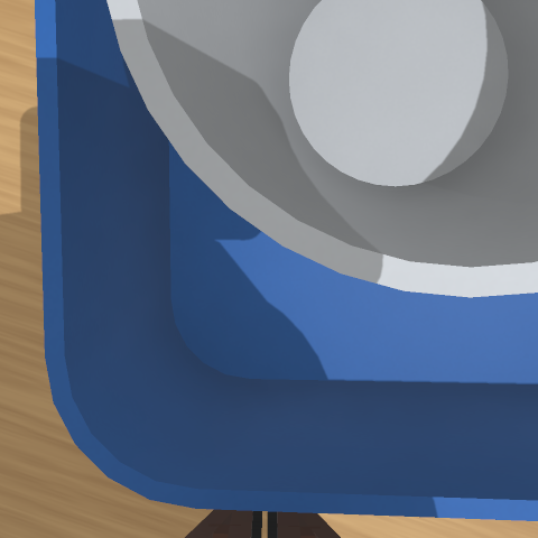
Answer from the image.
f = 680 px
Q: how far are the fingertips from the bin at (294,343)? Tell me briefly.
The fingertips are 1.8 inches from the bin at (294,343).
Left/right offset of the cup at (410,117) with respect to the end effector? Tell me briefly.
My estimate is 1.2 inches to the right.
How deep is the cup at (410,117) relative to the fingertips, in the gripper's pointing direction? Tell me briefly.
Something like 1.2 inches.
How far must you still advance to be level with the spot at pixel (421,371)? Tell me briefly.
About 1.4 inches, forward only.
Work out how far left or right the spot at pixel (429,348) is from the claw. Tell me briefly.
Best guess: 1.4 inches to the right.
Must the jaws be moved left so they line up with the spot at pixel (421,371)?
No
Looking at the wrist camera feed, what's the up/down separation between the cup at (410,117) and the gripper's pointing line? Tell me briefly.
Roughly 2.9 inches up.
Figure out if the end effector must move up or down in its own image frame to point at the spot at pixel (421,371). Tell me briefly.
Shift up.
